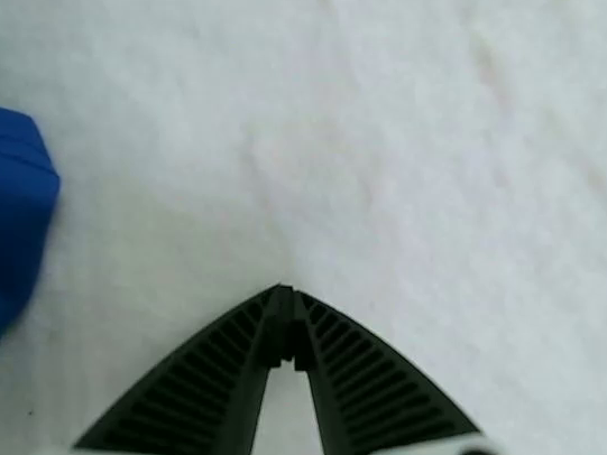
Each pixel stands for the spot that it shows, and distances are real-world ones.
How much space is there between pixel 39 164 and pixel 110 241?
0.079ft

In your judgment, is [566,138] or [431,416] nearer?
[431,416]

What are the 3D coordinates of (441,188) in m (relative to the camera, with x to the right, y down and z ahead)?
(0.032, -0.009, 0.118)

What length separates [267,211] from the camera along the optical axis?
12.2 cm

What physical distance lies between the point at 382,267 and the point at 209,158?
4.9cm

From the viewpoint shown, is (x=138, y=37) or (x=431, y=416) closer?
(x=431, y=416)

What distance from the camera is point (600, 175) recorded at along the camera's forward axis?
0.115 meters

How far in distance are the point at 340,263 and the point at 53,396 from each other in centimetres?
8.2

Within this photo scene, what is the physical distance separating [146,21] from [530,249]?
0.103 meters

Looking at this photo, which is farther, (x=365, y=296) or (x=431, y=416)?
(x=365, y=296)

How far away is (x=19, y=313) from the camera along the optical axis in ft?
0.399

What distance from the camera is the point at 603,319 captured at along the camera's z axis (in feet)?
0.392

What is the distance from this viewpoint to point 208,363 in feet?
0.323

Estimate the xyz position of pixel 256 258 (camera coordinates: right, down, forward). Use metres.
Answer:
(-0.011, 0.008, 0.124)

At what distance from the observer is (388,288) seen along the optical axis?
123mm

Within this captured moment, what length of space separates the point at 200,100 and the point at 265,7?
2.5 cm

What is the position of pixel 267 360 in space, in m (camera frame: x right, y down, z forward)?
(-0.008, 0.029, 0.112)

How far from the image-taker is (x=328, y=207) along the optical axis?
12.0 centimetres

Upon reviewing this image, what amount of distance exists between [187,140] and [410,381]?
0.239 feet

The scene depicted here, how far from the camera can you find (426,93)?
11.5 cm

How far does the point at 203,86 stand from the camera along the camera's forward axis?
11.8cm
